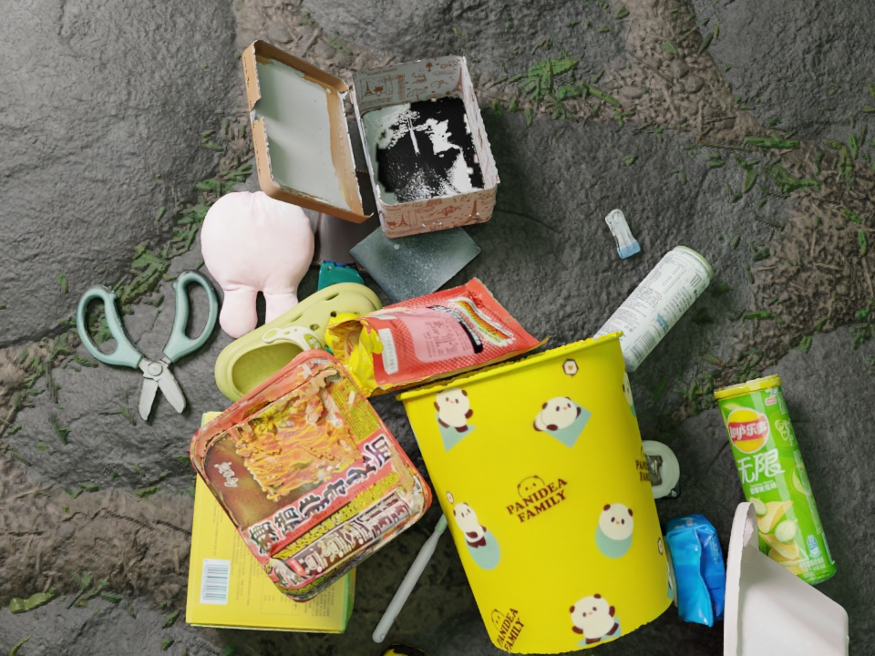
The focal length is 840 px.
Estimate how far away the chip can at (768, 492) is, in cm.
89.9
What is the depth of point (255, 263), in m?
0.877
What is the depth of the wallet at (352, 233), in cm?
93.9
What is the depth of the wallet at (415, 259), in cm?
92.9
